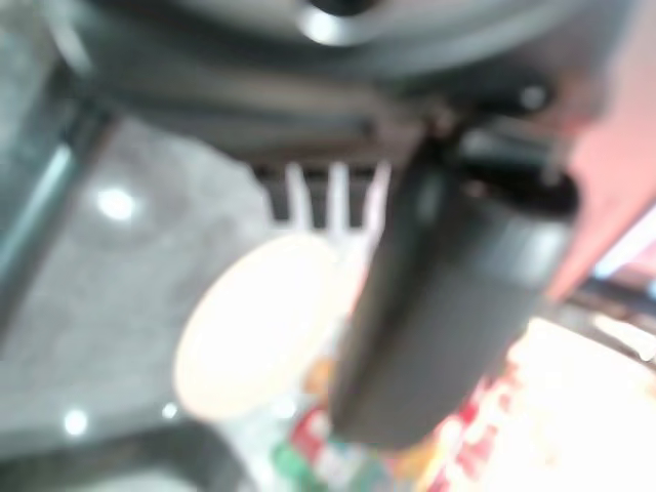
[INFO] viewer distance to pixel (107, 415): 21.3 cm
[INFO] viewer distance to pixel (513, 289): 5.0 cm
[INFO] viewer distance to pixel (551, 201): 4.9 cm
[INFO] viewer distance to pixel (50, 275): 15.9 cm
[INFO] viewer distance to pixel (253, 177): 13.4 cm
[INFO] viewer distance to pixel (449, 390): 6.7 cm
